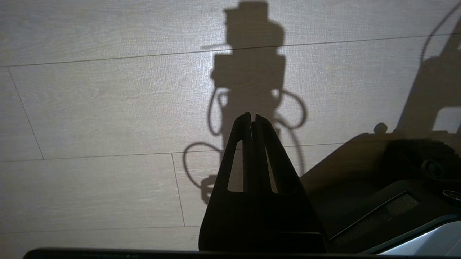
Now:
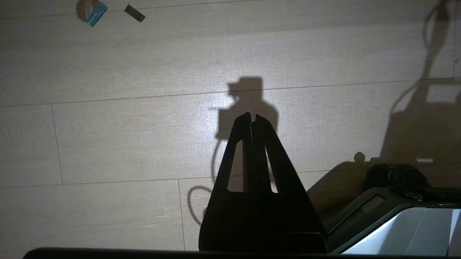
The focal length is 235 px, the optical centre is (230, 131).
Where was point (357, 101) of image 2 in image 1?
[388, 62]
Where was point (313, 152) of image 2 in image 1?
[327, 123]
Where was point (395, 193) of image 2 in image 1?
[431, 192]
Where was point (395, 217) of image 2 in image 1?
[435, 230]
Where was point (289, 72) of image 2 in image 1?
[306, 23]
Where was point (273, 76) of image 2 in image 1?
[285, 28]
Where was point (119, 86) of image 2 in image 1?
[88, 44]
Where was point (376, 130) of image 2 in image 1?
[406, 97]
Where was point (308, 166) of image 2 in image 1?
[319, 139]
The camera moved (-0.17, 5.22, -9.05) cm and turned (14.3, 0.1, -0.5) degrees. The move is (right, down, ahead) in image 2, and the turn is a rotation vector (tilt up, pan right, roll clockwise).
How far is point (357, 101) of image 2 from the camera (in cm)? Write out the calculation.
Match in image 1: (388, 62)
Lens distortion: small
Without the rotation = (388, 62) rotated by (-14.3, -0.1, 0.5) degrees = (382, 124)
Shift in x = 382 - 357 = 25 px
Pixels from centre = 382 - 230 = 152 px
Depth = (focal length · move right - pixels from centre · move ahead) / shift = (235 · (-0.17) - 152 · (-9.05)) / 25 = (-39.95 - (-1375.6)) / 25 = 1335.65 / 25 = 53.4 cm
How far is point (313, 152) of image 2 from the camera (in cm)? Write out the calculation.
Match in image 1: (327, 123)
Lens distortion: small
Without the rotation = (327, 123) rotated by (-14.3, -0.1, 0.5) degrees = (329, 183)
Shift in y = 183 - 152 = 31 px
Pixels from centre = 183 - 131 = 52 px
Depth = (focal length · move down - pixels from centre · move ahead) / shift = (235 · 5.22 - 52 · (-9.05)) / 31 = (1226.7 - (-470.6)) / 31 = 1697.3 / 31 = 54.8 cm
